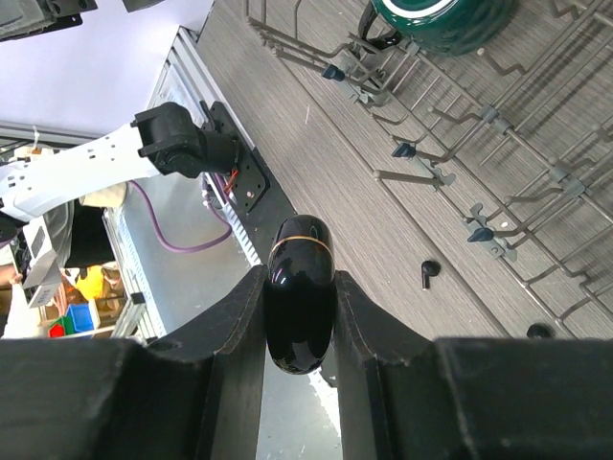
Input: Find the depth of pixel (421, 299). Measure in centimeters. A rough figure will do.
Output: ~39 cm.
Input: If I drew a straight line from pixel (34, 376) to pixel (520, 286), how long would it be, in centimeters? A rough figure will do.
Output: ~36 cm.
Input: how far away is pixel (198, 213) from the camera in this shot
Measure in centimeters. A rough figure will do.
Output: ~68 cm.
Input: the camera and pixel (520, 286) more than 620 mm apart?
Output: No.
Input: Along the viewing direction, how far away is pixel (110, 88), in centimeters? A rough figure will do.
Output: ~74 cm.
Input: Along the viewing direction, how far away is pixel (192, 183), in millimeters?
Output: ~696 mm.
